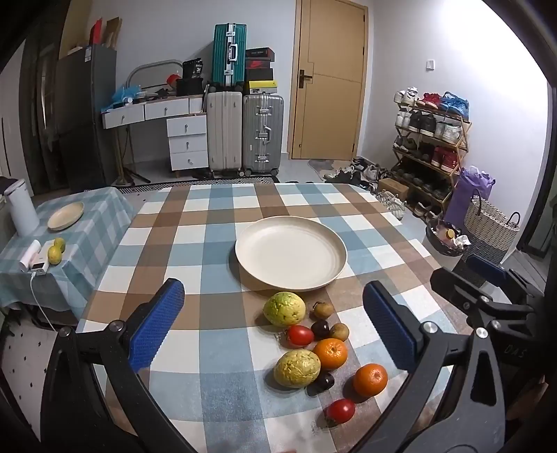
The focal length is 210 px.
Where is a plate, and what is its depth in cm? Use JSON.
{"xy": [289, 252], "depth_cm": 39.4}
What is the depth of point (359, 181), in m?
1.78
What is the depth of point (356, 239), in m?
0.44
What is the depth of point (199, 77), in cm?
143.8
